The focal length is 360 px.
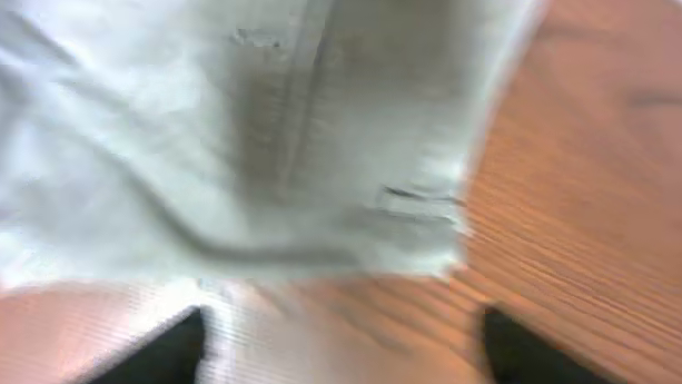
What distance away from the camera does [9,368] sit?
22.0cm

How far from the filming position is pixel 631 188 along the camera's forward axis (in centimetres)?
29.9

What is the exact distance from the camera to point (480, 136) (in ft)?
0.883

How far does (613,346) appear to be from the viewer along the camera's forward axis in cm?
30.6

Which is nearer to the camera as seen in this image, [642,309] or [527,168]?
[527,168]

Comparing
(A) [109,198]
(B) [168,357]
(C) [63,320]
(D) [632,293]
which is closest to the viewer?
(B) [168,357]

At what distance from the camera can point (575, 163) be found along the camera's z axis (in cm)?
28.7

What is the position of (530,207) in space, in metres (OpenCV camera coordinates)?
(0.149, 0.012, 0.281)

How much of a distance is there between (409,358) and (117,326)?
203mm

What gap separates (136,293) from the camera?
0.231 metres

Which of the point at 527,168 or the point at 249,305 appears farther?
the point at 527,168

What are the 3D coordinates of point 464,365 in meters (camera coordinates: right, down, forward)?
(0.097, 0.136, 0.279)

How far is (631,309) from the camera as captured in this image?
30.7 centimetres

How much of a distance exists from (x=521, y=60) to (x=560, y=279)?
17.8cm

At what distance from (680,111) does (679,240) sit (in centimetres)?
11.3

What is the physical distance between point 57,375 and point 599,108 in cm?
43.2

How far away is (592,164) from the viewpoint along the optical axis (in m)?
0.290

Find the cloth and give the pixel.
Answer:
(265,127)
